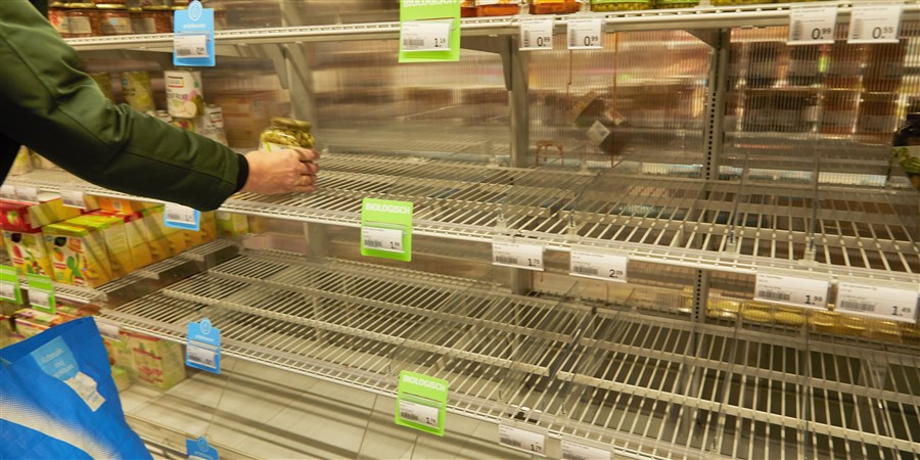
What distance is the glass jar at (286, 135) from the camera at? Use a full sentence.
The glass jar at (286, 135) appears at a camera distance of 1101 millimeters.
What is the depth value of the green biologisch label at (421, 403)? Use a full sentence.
The green biologisch label at (421, 403) lies at roughly 983 millimeters from the camera.
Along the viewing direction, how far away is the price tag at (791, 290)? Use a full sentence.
The price tag at (791, 290) is at a depth of 787 millimeters.
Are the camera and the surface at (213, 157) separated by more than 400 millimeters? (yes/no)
yes
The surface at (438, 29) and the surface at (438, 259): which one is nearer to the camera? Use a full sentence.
Measured from the camera, the closer of the surface at (438, 29) and the surface at (438, 259) is the surface at (438, 29).
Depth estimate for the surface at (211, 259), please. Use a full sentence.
In camera coordinates, the surface at (211, 259) has a depth of 1443 millimeters.
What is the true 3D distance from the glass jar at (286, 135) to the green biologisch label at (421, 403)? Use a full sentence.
The real-world distance between the glass jar at (286, 135) and the green biologisch label at (421, 403) is approximately 395 millimeters.
